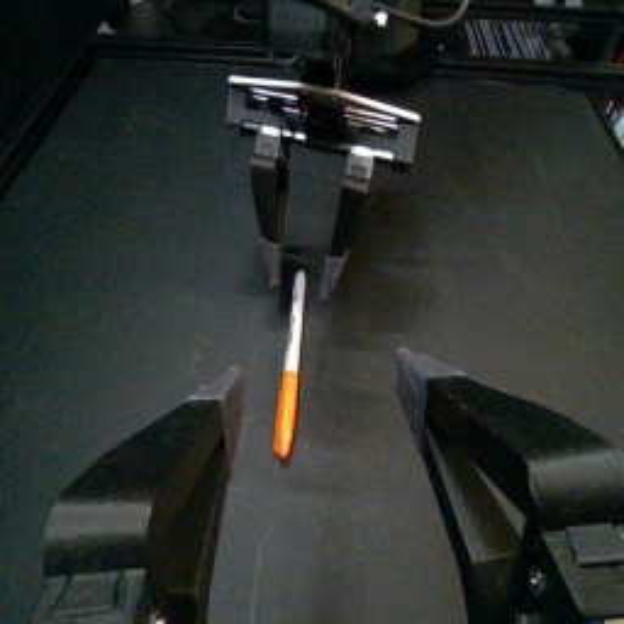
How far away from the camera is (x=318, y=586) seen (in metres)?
0.259

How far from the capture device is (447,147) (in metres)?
0.501

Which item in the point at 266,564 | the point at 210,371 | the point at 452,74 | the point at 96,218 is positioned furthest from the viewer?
the point at 452,74

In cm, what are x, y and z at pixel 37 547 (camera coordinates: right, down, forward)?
(-19.6, 12.4, 27.0)

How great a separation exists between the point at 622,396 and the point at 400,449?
0.205 metres

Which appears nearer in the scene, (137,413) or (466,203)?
(137,413)

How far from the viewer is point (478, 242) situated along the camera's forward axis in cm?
41.8

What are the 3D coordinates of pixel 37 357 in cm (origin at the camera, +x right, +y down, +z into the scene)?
(-25.0, 2.8, 34.4)

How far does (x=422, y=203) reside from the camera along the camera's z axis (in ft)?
1.469

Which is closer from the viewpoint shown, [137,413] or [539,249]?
[137,413]

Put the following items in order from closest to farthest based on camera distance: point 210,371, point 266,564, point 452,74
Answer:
1. point 266,564
2. point 210,371
3. point 452,74

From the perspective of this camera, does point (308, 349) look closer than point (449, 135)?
Yes

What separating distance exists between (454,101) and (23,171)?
0.585 meters

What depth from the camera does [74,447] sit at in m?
0.305

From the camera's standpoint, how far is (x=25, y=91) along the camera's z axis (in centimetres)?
52.0

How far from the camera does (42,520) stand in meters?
0.279

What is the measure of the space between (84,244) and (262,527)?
305 millimetres

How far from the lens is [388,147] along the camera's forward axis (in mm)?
303

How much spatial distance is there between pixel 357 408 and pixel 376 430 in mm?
21

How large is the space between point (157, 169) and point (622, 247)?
1.783 ft

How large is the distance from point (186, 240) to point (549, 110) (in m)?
0.523

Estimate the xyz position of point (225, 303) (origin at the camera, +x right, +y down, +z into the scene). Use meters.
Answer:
(-0.084, -0.010, 0.375)

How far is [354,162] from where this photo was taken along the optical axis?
0.995 feet
